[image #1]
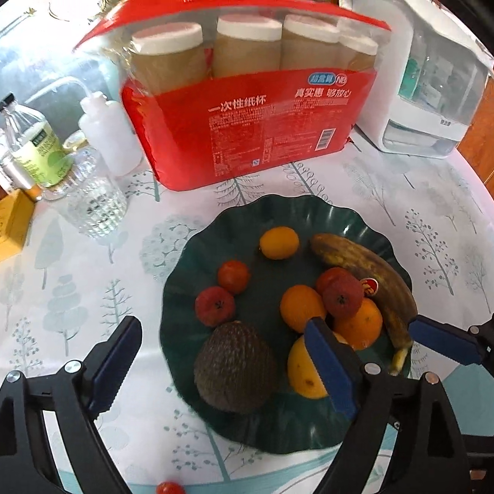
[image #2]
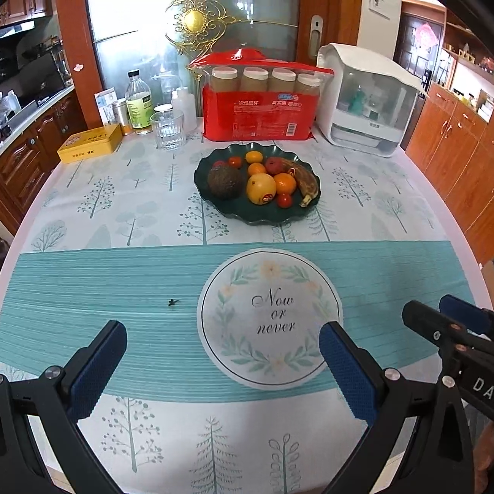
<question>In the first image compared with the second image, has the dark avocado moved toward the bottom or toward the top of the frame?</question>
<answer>Toward the bottom.</answer>
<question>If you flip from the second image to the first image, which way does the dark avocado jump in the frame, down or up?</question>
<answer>Down.</answer>
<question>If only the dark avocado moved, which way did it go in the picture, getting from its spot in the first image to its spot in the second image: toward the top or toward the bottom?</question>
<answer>Toward the top.</answer>
